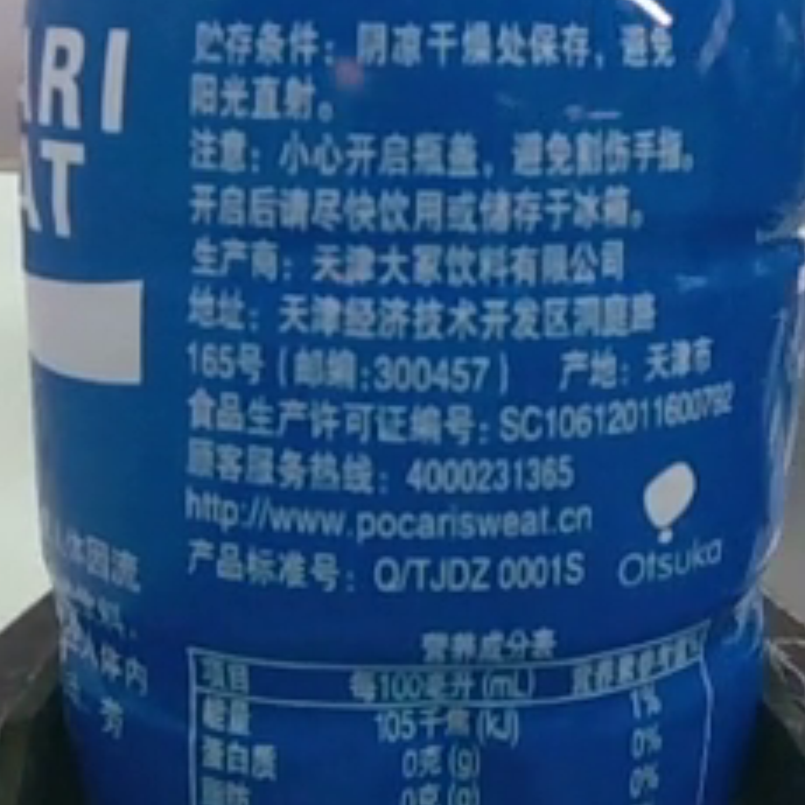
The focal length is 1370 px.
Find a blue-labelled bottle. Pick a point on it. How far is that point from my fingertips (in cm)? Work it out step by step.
Where the fingertips would meet: pixel (415, 565), depth ~ 14.9 cm
Blue-labelled bottle: pixel (425, 68), depth ~ 7.6 cm
Forward = object depth - fingertip depth = 7.6 - 14.9 = -7.3 cm
Right of the fingertips ~ 0.1 cm
Down from the fingertips ~ -3.6 cm
Total distance = sqrt(forward**2 + right**2 + down**2) = sqrt((-7.3)**2 + 0.1**2 + (-3.6)**2) = 8.1 cm
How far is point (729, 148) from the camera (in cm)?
8.3
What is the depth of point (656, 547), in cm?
8.8
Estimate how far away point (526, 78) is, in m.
0.077
